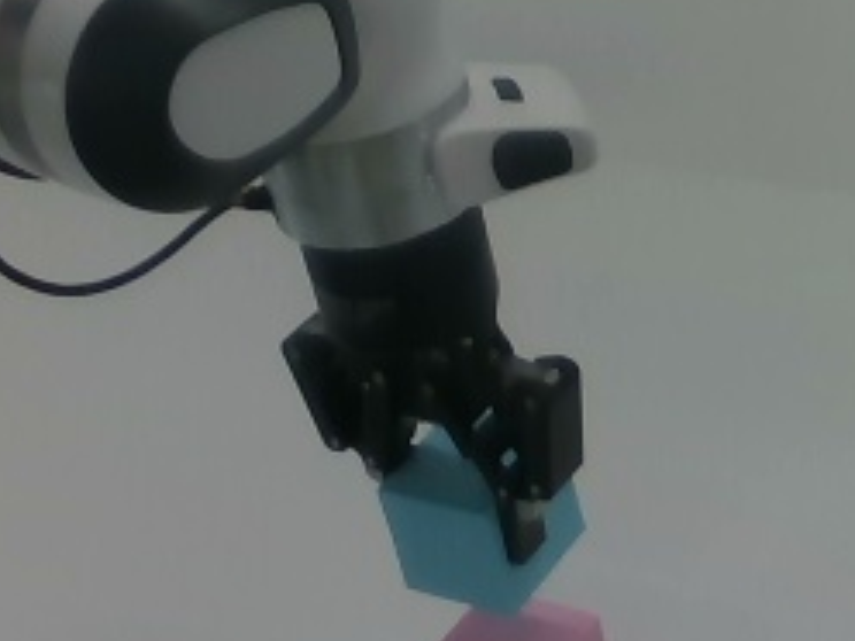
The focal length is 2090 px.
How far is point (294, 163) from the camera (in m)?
0.785
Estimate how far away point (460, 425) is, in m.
0.865
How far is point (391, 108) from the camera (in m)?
0.776
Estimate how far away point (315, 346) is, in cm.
90.4
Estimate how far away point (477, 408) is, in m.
0.866
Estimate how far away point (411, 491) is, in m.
0.935
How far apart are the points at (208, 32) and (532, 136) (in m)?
0.159
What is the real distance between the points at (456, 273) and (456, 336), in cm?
2.7
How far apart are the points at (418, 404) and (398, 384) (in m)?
0.012
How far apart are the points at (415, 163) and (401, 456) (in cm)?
18.5
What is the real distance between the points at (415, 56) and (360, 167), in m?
0.046
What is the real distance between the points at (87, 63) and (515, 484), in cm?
28.4
